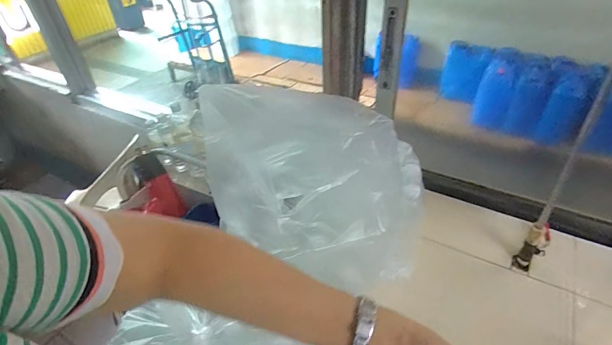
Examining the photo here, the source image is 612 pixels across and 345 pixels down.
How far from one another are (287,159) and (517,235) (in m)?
0.563

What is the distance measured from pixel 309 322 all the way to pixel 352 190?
7.63 inches

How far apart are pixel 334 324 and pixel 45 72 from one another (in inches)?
83.64

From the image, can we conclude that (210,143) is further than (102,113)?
No

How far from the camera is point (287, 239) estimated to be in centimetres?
49.2

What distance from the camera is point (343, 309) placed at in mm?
309

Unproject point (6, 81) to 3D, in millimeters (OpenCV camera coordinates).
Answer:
(-1594, -486, 1919)

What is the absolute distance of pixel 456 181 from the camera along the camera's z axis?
935 mm

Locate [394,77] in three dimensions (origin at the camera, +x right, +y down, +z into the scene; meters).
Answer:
(0.220, -0.236, 0.879)

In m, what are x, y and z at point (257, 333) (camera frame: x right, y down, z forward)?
(-0.060, 0.196, 0.432)

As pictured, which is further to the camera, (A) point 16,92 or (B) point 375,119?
(A) point 16,92

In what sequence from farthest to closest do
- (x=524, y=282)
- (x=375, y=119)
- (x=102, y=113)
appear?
(x=102, y=113) → (x=524, y=282) → (x=375, y=119)

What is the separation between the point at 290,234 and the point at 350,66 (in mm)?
536

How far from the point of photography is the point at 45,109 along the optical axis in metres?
1.829

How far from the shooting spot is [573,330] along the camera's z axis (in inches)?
25.52

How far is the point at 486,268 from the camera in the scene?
75.6 centimetres

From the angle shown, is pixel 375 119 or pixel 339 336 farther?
pixel 375 119

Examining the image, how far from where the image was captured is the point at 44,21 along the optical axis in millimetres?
1695

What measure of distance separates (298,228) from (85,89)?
161.7 cm

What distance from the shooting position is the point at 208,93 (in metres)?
0.514

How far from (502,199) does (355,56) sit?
20.87 inches

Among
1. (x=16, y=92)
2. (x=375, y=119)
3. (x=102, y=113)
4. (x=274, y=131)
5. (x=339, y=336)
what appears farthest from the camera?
(x=16, y=92)

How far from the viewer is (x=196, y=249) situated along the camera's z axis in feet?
1.067
